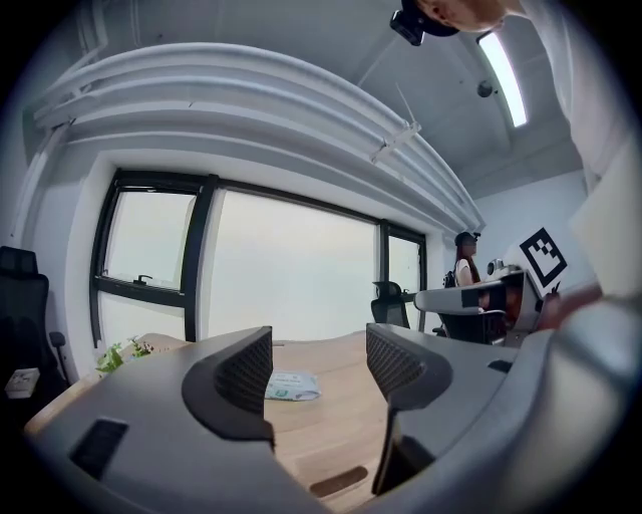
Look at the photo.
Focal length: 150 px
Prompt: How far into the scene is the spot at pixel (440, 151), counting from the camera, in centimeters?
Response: 202.0 centimeters.

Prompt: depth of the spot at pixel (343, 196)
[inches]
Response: 46.2 inches.

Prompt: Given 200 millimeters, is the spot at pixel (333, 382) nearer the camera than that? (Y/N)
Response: N.

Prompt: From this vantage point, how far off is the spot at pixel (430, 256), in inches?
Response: 72.8 inches.

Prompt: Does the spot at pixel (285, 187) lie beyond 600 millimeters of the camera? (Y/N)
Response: Y.

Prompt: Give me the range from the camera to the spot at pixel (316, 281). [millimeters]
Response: 1261 millimeters.

